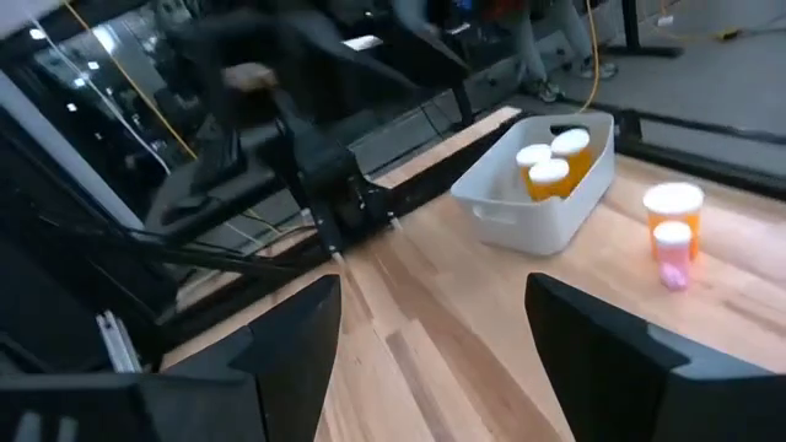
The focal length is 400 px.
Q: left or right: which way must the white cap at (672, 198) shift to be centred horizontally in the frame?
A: left
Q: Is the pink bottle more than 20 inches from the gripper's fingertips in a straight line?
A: no
